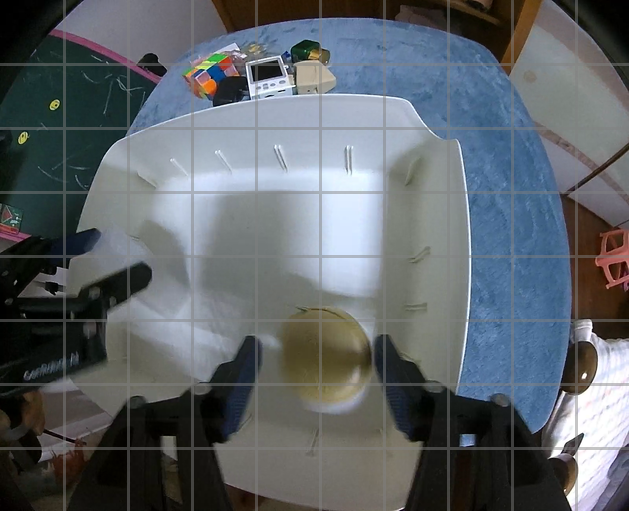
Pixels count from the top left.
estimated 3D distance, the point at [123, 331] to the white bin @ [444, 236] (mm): 318
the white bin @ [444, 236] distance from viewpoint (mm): 123
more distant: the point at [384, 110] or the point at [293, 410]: point at [293, 410]
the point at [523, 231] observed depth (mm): 169
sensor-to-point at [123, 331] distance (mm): 208
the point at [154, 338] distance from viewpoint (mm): 202
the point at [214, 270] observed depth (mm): 202
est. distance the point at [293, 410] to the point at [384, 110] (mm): 229
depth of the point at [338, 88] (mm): 218
